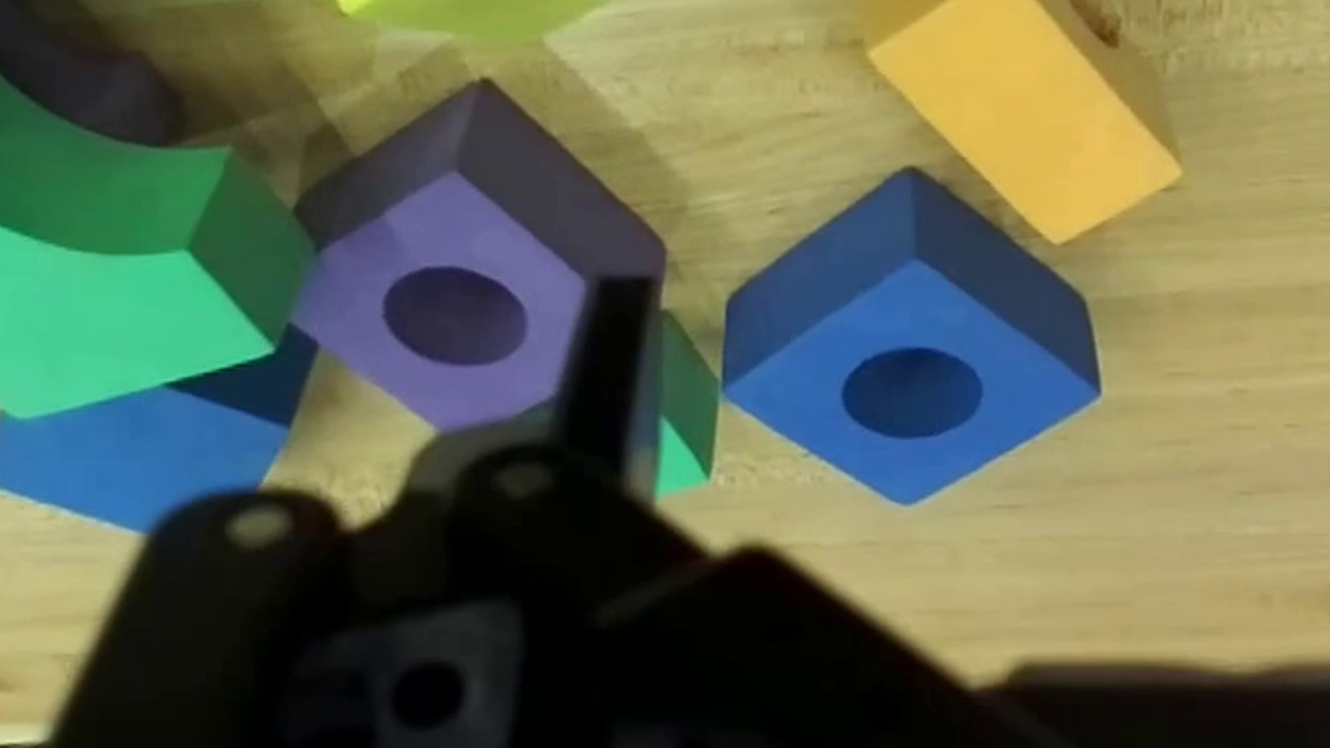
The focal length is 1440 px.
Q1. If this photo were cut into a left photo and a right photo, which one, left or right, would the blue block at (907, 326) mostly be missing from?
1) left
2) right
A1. 1) left

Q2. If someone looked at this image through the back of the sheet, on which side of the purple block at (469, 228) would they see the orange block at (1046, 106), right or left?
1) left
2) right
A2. 1) left

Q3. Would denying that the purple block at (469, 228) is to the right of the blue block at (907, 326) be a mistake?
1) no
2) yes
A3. 1) no

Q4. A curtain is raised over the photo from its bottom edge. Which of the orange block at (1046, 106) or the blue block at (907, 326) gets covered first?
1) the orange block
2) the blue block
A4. 2) the blue block

